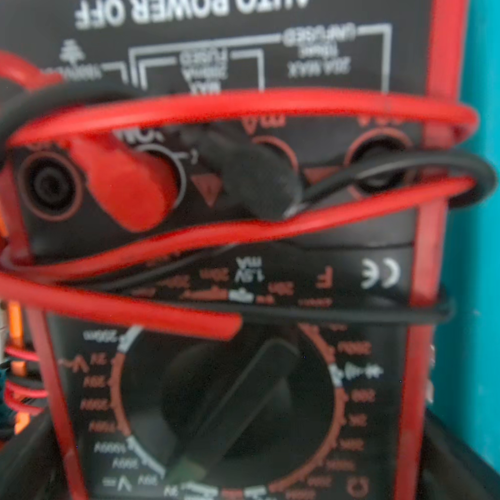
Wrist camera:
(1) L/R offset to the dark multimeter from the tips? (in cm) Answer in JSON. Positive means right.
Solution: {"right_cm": -0.5}
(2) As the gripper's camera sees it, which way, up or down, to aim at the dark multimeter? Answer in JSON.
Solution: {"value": "up"}
